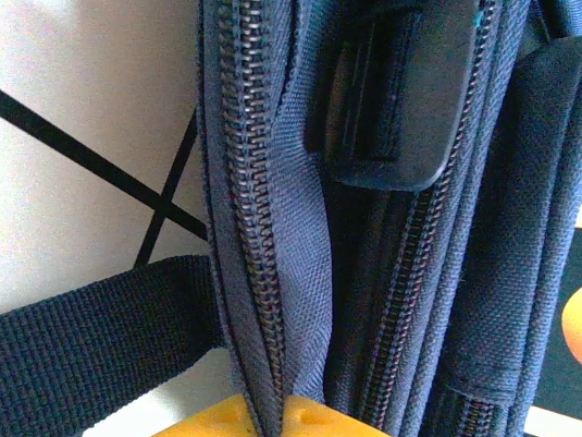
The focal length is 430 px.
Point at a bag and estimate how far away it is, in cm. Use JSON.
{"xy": [396, 143], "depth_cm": 8.0}
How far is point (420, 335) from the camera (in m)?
0.092
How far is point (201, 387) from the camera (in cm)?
12.8
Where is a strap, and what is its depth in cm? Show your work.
Location: (29, 376)
Edge pixels: (33, 304), (82, 429)
Size in the image = √((82 − 33)² + (429 − 304)²) = 134 px
Physical size ≈ 2.5 cm
Distance from the camera = focal length × physical size ÷ size in the image = 430 × 2.5 ÷ 134 = 8.0 cm
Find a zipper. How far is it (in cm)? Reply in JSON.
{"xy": [413, 254], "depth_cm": 8.8}
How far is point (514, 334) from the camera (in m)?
0.097
